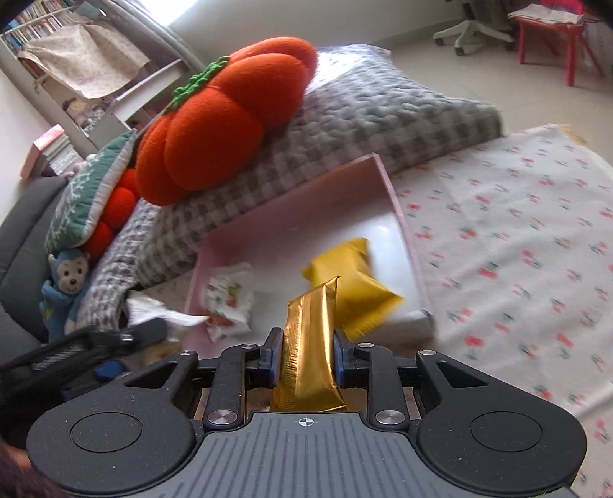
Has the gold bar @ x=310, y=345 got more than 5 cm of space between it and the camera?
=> yes
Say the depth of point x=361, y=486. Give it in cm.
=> about 3.8 cm
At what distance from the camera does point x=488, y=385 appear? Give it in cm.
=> about 6.2 cm
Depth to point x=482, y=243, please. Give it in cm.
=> about 20.8 cm
